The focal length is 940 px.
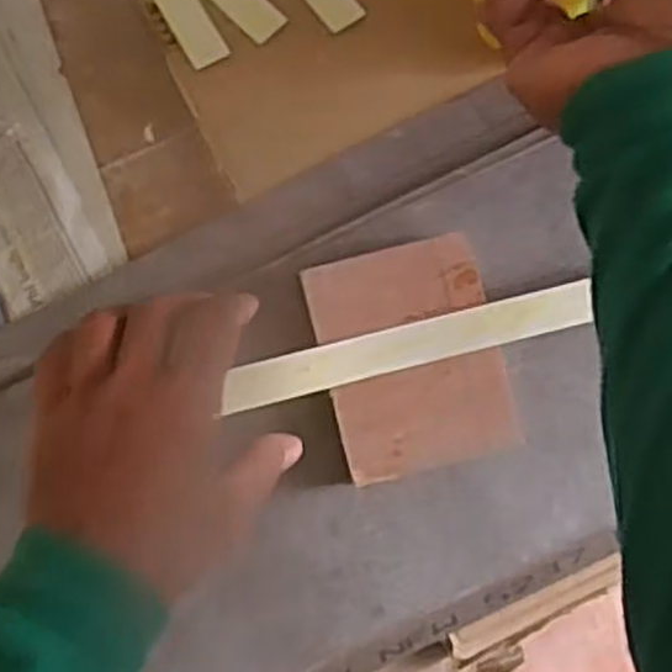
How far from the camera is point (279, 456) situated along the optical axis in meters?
0.457

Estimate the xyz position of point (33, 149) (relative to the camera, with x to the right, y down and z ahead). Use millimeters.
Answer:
(-176, -108, 533)

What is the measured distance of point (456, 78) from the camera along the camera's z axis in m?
0.542

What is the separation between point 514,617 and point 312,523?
0.414 feet

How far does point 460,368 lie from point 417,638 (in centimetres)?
15.2

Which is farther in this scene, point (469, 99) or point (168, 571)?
point (469, 99)

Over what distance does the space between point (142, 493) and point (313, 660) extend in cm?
19.2

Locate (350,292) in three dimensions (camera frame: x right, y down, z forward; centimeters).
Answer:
(0.8, -2.3, 50.5)

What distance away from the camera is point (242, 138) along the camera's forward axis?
539 mm

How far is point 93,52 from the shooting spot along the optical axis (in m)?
0.539

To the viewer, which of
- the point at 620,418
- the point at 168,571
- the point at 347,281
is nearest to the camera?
the point at 620,418

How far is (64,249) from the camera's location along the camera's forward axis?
0.534 metres

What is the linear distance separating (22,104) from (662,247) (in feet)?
1.208

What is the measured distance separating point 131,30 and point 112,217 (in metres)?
0.112

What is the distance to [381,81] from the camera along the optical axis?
54.2cm

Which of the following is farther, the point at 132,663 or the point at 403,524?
the point at 403,524

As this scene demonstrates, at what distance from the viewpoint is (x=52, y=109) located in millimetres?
536

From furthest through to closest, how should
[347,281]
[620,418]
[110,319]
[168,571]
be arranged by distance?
[347,281]
[110,319]
[168,571]
[620,418]

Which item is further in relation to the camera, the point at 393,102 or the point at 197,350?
the point at 393,102

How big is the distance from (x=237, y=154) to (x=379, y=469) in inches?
7.69

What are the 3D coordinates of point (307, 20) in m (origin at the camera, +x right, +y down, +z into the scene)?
(-0.016, -0.185, 0.540)

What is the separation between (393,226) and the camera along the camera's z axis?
53.7 cm

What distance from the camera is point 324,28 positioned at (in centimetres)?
54.1
